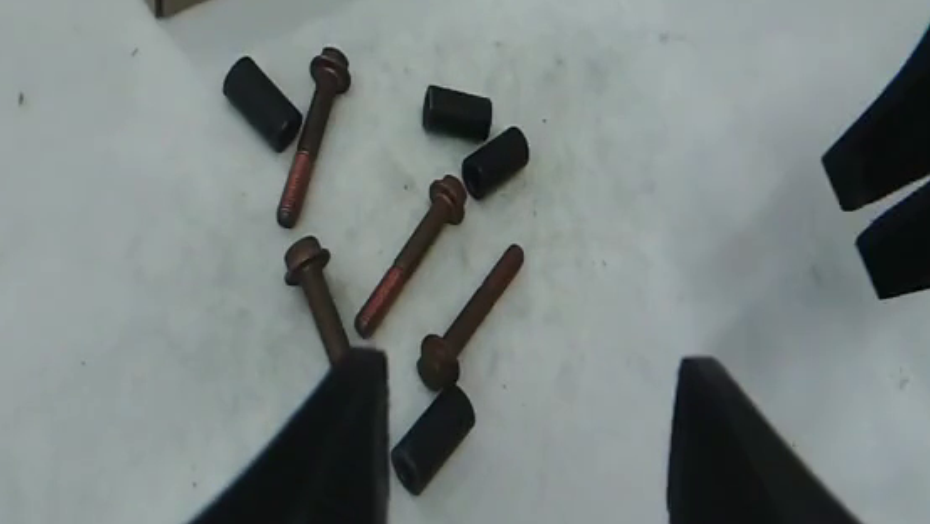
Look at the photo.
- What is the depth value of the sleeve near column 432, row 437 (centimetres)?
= 27.9
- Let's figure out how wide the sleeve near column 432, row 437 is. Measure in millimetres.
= 16
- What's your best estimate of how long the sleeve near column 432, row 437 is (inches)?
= 1.3
